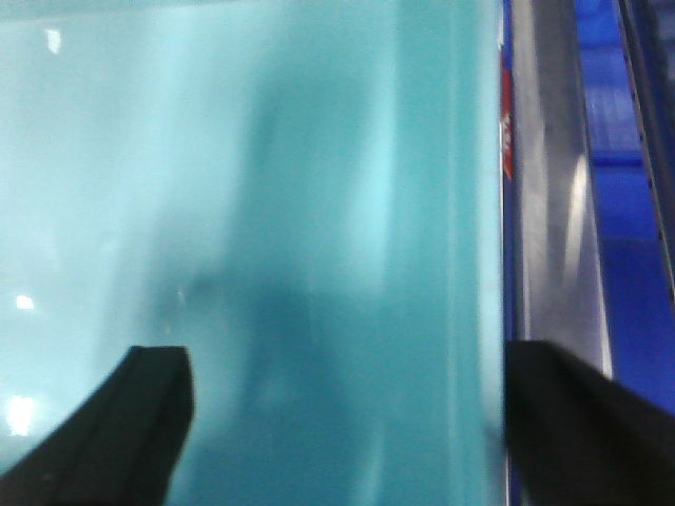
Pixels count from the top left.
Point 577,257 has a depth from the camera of 9.8 in.
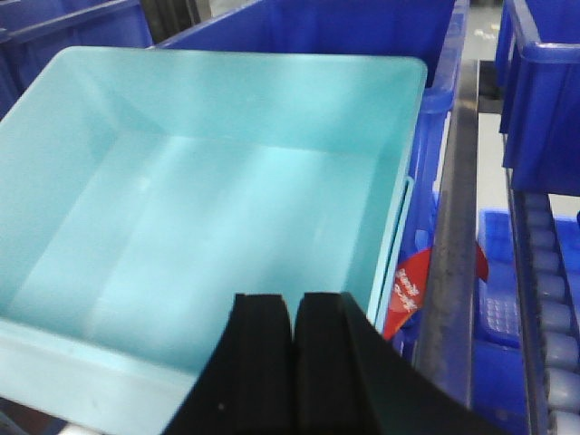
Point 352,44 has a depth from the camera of 33.6 in.
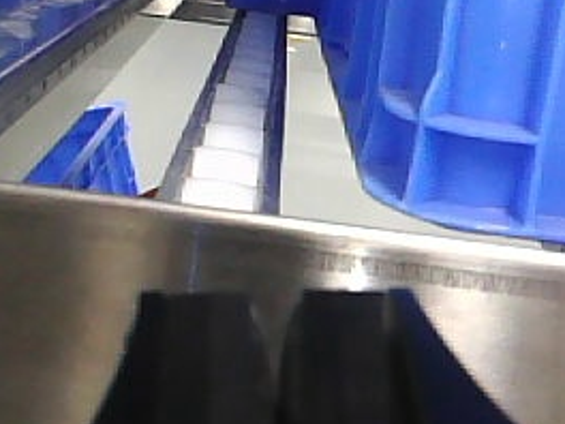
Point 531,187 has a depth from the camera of 11.1 in.
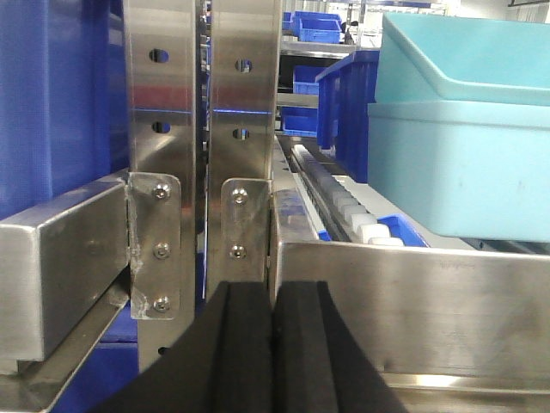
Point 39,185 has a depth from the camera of 11.1 in.
